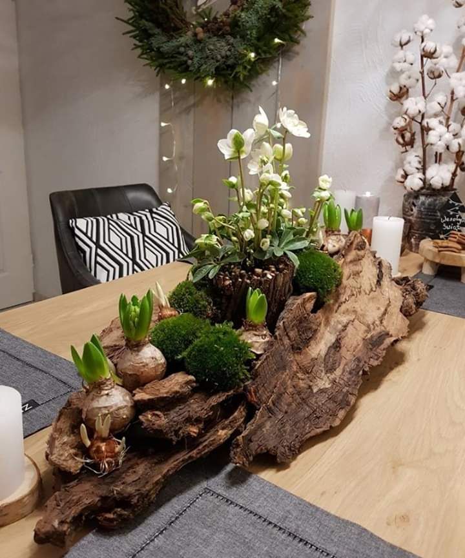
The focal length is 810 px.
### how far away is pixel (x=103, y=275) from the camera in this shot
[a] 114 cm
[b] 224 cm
[b]

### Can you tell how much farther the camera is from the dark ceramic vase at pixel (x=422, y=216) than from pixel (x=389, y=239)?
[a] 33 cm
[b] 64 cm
[a]

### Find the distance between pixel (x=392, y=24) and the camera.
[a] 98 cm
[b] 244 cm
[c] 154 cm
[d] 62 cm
[b]

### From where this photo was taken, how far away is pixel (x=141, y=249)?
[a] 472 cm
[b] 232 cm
[b]

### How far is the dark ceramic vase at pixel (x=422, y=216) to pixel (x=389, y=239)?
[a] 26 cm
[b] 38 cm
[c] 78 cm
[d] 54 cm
[b]

